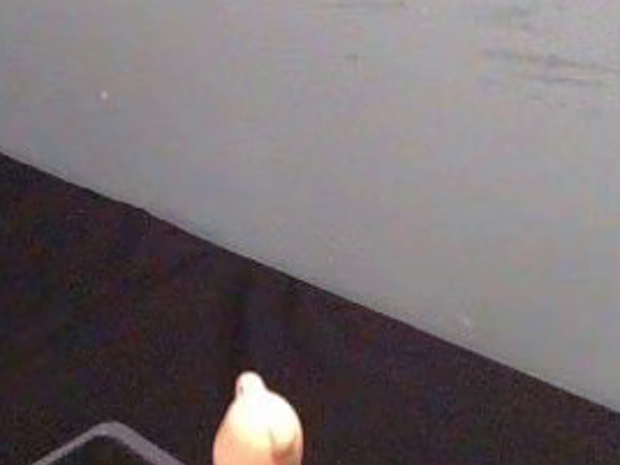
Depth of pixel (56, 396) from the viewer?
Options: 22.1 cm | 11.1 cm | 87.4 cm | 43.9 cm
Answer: 43.9 cm
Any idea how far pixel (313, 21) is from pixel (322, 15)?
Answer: 0.7 cm
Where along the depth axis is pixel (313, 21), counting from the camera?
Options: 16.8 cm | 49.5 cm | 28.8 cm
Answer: 49.5 cm
